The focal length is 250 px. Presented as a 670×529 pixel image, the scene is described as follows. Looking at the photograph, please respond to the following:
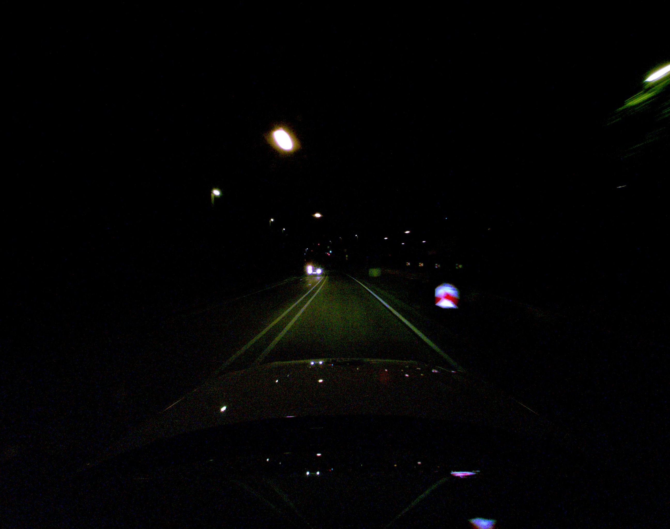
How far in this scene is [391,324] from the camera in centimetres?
646

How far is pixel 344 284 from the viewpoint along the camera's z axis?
1991 centimetres

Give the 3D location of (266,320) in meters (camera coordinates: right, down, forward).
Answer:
(-2.07, 1.61, 7.06)

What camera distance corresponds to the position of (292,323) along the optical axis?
676cm

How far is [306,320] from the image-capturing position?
23.0ft

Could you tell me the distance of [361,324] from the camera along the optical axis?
253 inches

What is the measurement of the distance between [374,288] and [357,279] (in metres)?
10.3

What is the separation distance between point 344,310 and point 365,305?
4.27ft

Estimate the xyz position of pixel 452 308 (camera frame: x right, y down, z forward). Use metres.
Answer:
(3.02, 1.20, 6.69)

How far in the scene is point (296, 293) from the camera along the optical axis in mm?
13677

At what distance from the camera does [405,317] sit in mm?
7123

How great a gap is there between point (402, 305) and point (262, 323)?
469 centimetres

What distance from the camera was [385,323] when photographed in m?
6.54

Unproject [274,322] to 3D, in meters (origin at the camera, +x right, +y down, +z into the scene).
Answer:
(-1.76, 1.58, 6.78)

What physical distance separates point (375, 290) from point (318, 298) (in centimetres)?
438

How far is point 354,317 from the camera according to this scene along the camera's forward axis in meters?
7.31

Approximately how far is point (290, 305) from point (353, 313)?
3.01 metres
